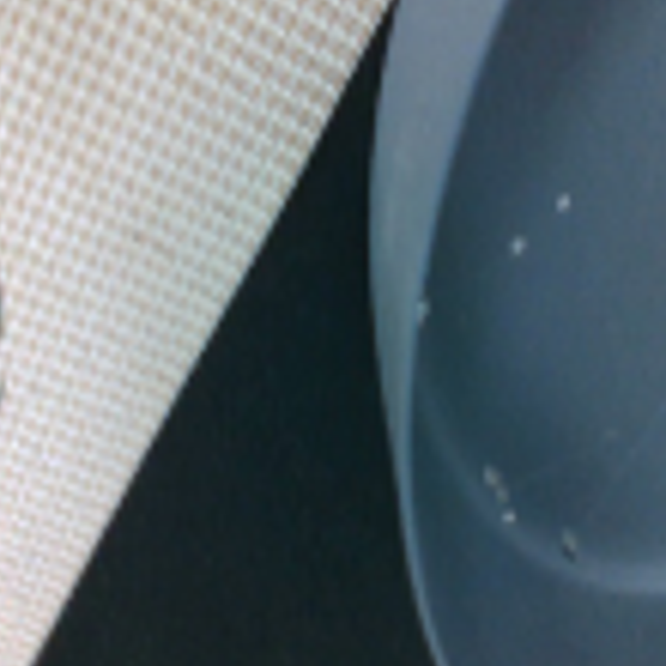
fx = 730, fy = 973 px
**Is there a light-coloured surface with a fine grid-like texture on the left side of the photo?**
Yes, there is.

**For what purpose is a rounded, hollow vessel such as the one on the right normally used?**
Holding or containing things

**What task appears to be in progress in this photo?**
Unclear; no definite task is visible

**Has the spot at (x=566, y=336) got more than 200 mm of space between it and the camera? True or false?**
False.

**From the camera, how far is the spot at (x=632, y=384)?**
~117 mm.

